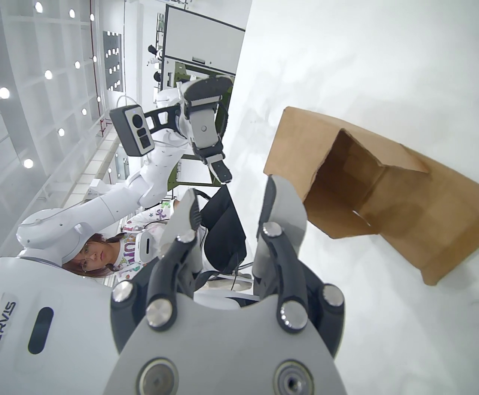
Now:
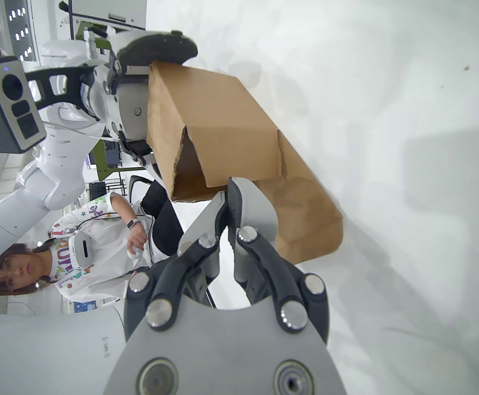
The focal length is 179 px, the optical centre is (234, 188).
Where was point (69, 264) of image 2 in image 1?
[132, 257]
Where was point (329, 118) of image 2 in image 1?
[416, 129]
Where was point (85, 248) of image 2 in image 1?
[147, 246]
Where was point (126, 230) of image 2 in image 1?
hidden
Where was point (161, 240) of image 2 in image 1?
[212, 250]
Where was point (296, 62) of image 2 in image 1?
[387, 91]
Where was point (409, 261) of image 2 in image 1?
out of view
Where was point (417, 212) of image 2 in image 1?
out of view
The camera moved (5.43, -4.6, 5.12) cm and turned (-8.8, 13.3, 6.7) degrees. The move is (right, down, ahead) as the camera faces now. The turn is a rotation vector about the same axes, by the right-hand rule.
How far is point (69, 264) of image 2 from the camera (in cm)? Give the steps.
Match in image 1: (132, 257)
Lens distortion: too large to triangulate
Depth ≈ 71.3 cm
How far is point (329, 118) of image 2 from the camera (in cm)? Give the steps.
Match in image 1: (416, 129)
Lens distortion: too large to triangulate
Depth ≈ 11.0 cm
